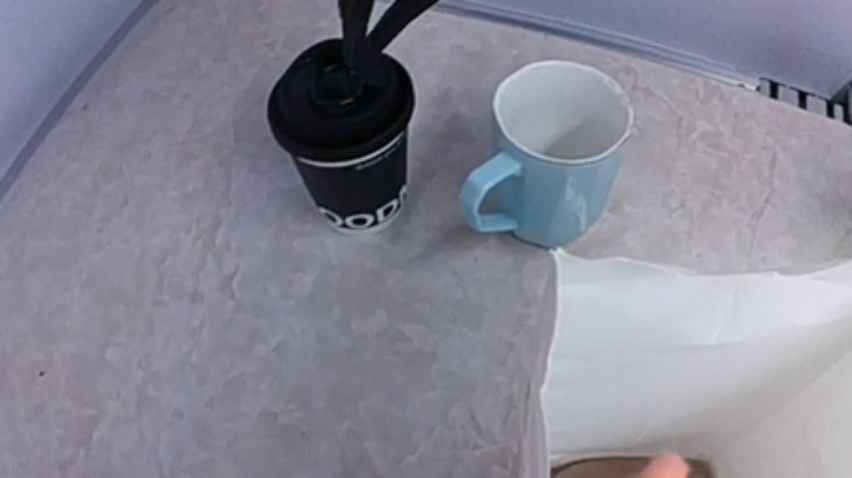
The longest visible dimension of the light-blue mug is 0.119 meters.
Side to side, the width of the light-blue mug is about 0.074 meters.
Checking the light-blue mug against the white paper bag, the farther from the camera turns out to be the light-blue mug.
